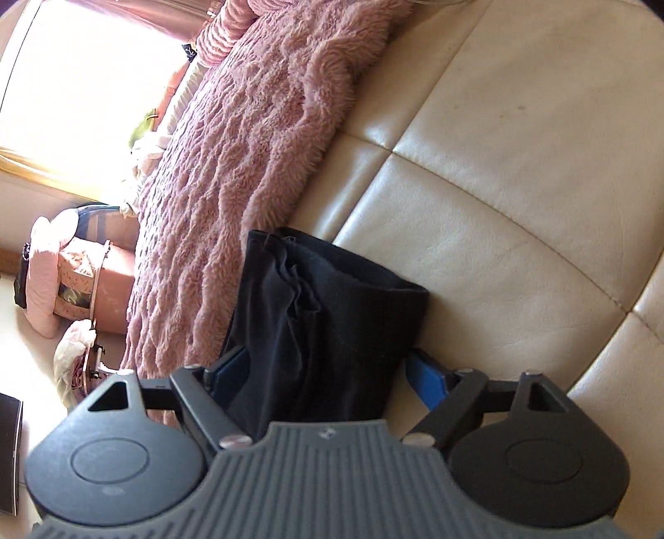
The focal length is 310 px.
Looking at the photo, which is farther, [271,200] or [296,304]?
[271,200]

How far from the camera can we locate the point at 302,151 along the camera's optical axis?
25.2cm

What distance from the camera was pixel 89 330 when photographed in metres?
1.446

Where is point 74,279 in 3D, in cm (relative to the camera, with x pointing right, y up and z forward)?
(-162.2, -0.3, 149.8)

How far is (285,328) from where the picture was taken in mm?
171

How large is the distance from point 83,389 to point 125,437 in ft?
6.281

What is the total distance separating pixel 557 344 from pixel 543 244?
4.4 centimetres

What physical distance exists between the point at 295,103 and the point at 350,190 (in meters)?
0.141

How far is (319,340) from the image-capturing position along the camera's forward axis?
156 millimetres

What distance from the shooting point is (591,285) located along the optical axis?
0.090 metres

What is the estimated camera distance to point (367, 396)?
0.457 ft

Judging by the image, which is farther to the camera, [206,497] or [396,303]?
[396,303]

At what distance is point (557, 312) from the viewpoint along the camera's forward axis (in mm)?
101

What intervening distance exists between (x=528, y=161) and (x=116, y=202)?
8.269 feet

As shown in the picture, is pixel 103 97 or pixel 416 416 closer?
pixel 416 416

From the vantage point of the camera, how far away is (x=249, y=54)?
62.6 cm

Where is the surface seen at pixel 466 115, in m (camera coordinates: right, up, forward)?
(0.083, 0.099, 0.155)

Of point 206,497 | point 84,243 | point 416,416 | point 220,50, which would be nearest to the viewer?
point 206,497

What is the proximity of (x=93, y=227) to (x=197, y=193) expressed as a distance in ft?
6.645

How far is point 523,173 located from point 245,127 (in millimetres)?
328

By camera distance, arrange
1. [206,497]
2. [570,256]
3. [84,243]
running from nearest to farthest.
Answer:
[206,497], [570,256], [84,243]

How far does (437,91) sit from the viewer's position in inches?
6.91

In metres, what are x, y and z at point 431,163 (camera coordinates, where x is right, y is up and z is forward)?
(0.062, 0.070, 0.171)
